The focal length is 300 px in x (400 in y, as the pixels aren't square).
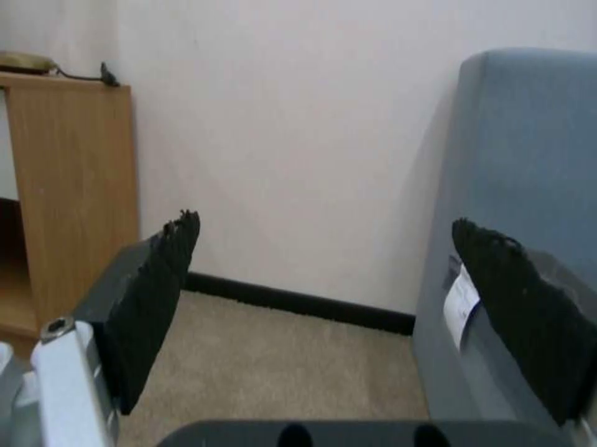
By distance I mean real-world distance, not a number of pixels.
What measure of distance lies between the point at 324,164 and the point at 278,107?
0.165m

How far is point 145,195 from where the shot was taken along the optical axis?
898mm

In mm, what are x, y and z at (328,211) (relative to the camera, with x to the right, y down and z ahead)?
(79, -27, 844)

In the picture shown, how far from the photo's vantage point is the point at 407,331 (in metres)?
0.883

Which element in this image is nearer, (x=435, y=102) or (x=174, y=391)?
(x=174, y=391)

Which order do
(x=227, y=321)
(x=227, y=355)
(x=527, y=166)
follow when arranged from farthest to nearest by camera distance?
(x=227, y=321)
(x=227, y=355)
(x=527, y=166)

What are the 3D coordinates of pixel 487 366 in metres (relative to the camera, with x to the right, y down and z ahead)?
(0.260, 0.148, 0.421)

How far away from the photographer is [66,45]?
0.843 m

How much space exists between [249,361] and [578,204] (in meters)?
0.742

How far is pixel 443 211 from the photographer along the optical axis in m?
0.721

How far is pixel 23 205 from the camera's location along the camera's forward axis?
0.561 metres

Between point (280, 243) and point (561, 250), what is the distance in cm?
64.4

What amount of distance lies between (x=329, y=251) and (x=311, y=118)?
10.97 inches

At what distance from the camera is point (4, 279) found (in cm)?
72.5

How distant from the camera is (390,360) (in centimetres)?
79.6

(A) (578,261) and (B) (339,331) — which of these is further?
(B) (339,331)

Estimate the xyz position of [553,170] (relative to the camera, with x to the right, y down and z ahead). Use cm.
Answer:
(50.3, -8.1, 60.4)

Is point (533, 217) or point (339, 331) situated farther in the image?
point (339, 331)

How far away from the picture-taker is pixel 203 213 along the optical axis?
0.889 metres

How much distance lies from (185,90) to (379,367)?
75.1 cm

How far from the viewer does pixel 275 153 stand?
83.0 centimetres

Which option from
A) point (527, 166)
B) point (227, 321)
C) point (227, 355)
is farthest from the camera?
point (227, 321)

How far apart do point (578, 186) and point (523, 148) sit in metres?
0.118
